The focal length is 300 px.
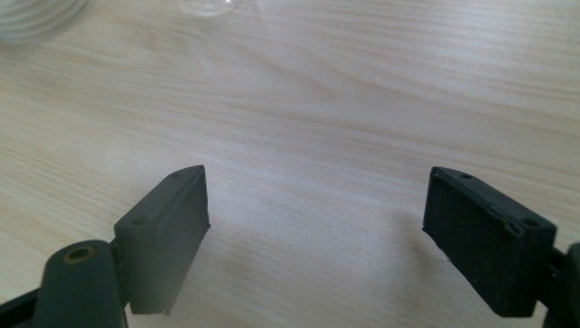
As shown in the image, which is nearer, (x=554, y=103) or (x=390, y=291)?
(x=390, y=291)

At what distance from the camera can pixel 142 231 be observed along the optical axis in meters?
0.065

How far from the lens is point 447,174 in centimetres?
8.4

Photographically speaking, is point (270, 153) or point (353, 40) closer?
point (270, 153)

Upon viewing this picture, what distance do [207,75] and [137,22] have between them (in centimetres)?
7.2

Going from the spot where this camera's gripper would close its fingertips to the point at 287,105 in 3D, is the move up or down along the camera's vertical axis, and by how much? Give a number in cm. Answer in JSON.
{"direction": "up", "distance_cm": 3.7}

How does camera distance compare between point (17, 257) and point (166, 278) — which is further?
point (17, 257)

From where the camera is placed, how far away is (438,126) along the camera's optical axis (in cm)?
13.1

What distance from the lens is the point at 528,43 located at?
147 mm

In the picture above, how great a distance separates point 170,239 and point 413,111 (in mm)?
116

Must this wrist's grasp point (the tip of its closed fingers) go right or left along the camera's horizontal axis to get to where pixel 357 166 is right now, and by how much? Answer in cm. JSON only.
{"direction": "right", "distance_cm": 2.0}

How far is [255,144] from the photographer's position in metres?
0.137

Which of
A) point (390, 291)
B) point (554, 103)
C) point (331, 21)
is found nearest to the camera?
point (390, 291)

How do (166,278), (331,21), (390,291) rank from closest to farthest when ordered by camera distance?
(166,278) < (390,291) < (331,21)

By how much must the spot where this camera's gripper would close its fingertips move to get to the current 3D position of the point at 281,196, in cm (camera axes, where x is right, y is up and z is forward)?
(-1.2, -0.5, 1.2)

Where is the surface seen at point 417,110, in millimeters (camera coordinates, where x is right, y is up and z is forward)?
(59, 25, 136)

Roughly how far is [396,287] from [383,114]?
0.075 m

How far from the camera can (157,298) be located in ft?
0.227

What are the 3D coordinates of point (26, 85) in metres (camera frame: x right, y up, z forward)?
(-0.151, 0.046, 0.170)

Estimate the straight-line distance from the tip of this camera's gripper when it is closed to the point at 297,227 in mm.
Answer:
18

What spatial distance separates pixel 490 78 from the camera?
14.0 cm

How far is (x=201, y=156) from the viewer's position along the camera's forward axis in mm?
137

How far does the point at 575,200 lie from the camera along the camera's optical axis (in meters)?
0.111

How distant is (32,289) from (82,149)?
0.064 meters

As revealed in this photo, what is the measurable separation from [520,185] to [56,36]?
0.264 meters

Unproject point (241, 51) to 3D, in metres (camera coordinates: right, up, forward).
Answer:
(-0.026, 0.063, 0.165)

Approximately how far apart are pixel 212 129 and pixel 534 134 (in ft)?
0.466
